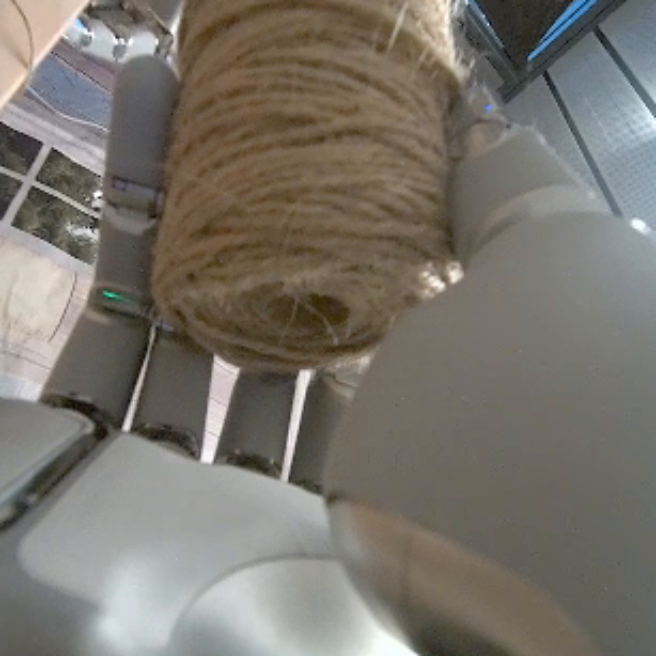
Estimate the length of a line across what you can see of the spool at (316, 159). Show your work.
Physical size ≈ 5.8 cm
Opposite edges: (168, 153), (452, 166)
Apparent size = √((452 - 168)² + (166 - 153)²) = 284 px
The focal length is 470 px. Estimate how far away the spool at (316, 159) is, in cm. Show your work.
Depth = focal length · physical size / apparent size = 470 · 5.8 / 284 = 9.6 cm
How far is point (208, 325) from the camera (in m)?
0.10
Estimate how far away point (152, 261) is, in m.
0.11
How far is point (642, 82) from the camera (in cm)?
152.6
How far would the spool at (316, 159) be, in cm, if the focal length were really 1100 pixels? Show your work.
Depth = focal length · physical size / apparent size = 1100 · 5.8 / 284 = 22.5 cm
